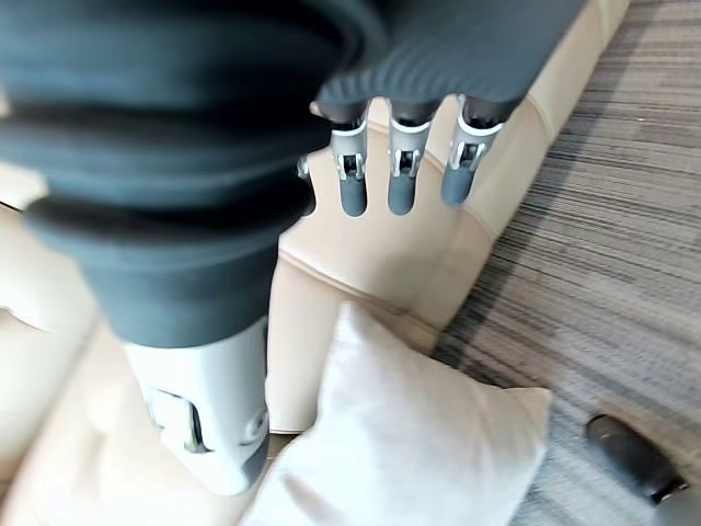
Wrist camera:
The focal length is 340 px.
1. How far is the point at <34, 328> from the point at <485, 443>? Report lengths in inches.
Estimated: 34.4 inches.
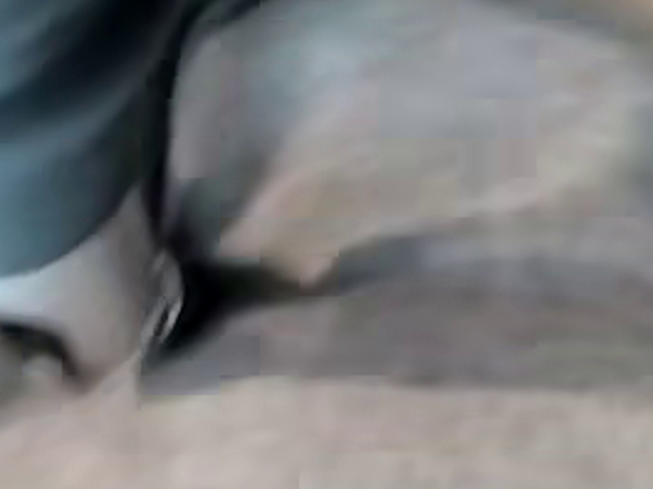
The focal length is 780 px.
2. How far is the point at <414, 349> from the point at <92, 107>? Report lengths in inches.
Estimated: 1.8 inches.
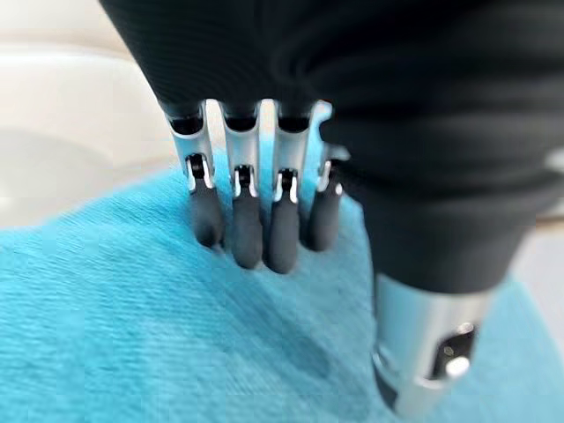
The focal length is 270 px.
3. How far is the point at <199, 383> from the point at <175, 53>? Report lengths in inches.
Estimated: 4.1 inches.
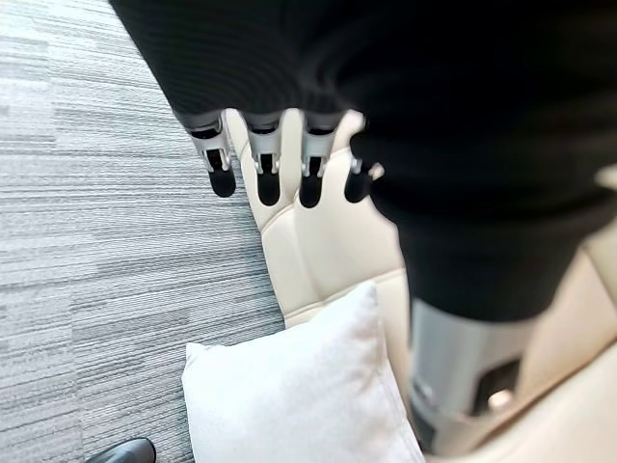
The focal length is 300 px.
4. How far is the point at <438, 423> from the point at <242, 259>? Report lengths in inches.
Estimated: 26.0 inches.
